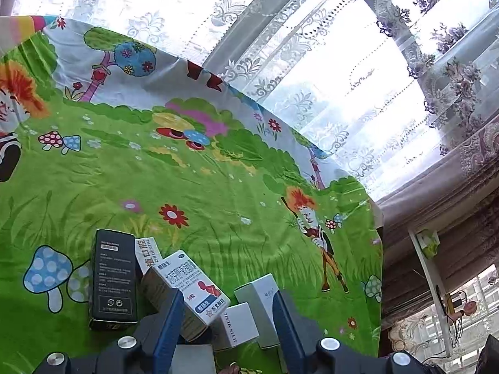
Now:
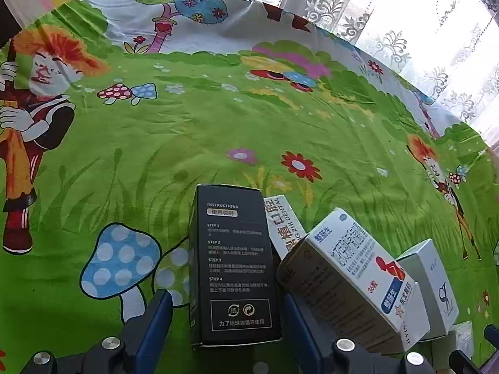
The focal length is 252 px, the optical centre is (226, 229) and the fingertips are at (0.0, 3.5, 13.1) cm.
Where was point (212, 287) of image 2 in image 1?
[100, 289]
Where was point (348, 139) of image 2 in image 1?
[221, 194]
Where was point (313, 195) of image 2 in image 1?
[178, 237]
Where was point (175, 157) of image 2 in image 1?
[86, 203]
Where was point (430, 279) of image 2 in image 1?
[263, 302]
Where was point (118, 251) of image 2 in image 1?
[46, 264]
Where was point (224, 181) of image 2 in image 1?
[114, 226]
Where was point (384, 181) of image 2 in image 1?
[245, 228]
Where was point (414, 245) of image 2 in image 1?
[259, 277]
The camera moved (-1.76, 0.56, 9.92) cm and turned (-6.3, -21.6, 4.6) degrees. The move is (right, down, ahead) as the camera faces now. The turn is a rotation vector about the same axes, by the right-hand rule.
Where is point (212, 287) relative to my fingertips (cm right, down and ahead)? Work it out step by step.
Same point in image 1: (100, 289)
Lens distortion: too large to triangulate
Depth by eye ≈ 10.8 cm
Right of the camera = (x − centre x) × depth ÷ focal length = (212 − 226) × 10.8 ÷ 252 = -0.6 cm
Down from the camera = (y − centre y) × depth ÷ focal length = (287 − 229) × 10.8 ÷ 252 = 2.5 cm
From the fingertips = (right, down, depth) − fingertips = (-0.6, 2.5, 10.8) − (0.0, 3.5, 13.1) = (-0.6, -1.0, -2.3) cm
Between the fingers? maybe
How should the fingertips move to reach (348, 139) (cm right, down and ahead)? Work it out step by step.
Same point in image 1: (221, 194)
Lens distortion: too large to triangulate
Depth by eye ≈ 27.1 cm
Right of the camera ≈ 15.1 cm
Down from the camera ≈ -11.0 cm
From the fingertips = (right, down, depth) − fingertips = (15.1, -11.0, 27.1) − (0.0, 3.5, 13.1) = (15.1, -14.5, 14.0) cm
Between the fingers? no
